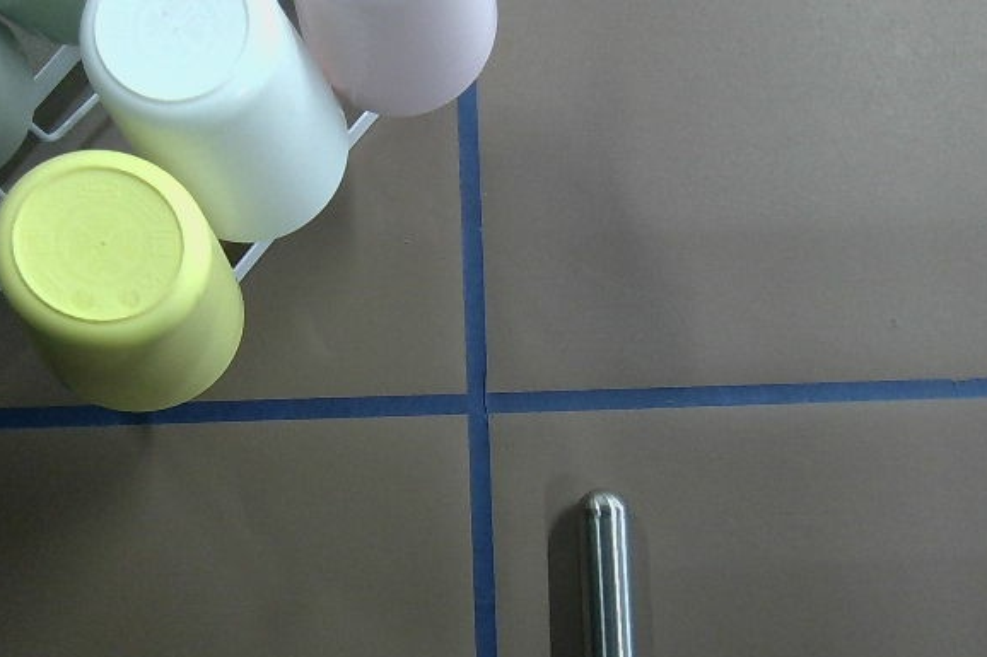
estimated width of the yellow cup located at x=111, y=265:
0.057 m.
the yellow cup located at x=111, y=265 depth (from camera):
0.219 m.
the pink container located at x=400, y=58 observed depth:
0.271 m.
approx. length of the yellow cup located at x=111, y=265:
0.091 m.
